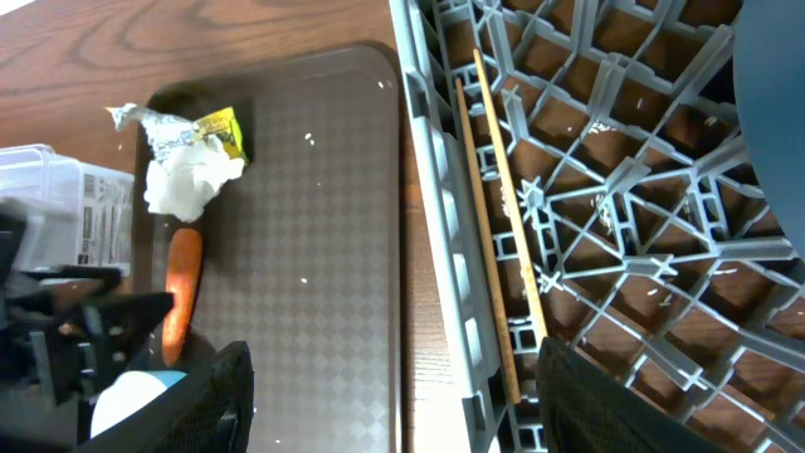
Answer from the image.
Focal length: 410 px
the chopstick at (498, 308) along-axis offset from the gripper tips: 166 millimeters
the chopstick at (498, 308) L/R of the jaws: right
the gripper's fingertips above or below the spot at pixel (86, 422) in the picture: above
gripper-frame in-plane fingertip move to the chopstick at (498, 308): 69 millimeters to the right, 102 millimeters down
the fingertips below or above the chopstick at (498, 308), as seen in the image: below
